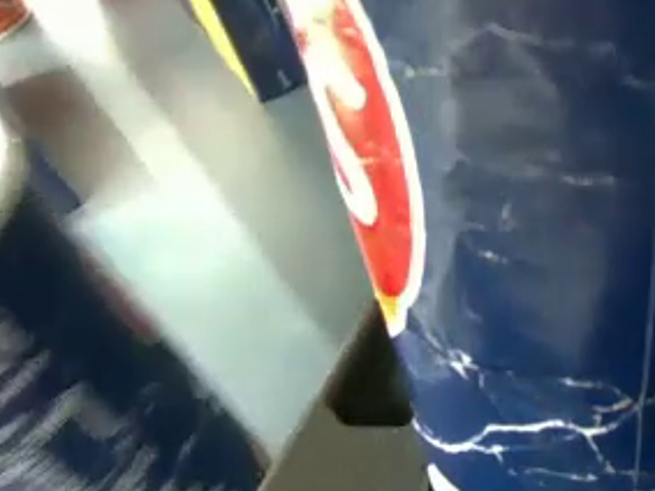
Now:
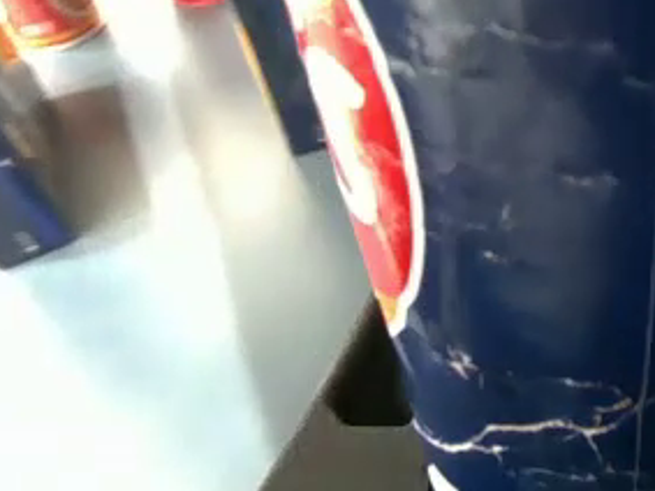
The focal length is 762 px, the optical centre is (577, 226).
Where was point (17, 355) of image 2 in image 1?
hidden
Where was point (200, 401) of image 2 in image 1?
[239, 312]
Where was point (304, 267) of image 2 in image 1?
[295, 195]
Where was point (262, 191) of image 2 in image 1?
[236, 139]
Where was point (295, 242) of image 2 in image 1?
[280, 176]
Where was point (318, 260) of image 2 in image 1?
[305, 187]
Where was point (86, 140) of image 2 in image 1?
[52, 120]
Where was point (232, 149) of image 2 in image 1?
[196, 108]
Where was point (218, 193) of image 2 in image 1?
[195, 147]
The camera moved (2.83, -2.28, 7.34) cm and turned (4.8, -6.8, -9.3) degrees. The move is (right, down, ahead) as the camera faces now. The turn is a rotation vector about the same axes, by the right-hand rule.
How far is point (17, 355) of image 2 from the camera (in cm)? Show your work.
In image 1: hidden, so can't triangulate
Depth: about 34.4 cm
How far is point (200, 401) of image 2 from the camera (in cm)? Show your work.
In image 1: (239, 312)
Lens distortion: small
Without the rotation = (239, 312) rotated by (-4.8, 6.8, 9.3) degrees = (325, 325)
Shift in x = 325 - 200 = 125 px
Pixels from centre = 325 - 577 = -252 px
Depth = (focal length * move right - pixels from centre * move ahead) / shift = (762 * 2.83 - (-252) * 7.34) / 125 = (2156.46 - (-1849.68)) / 125 = 4006.14 / 125 = 32.0 cm
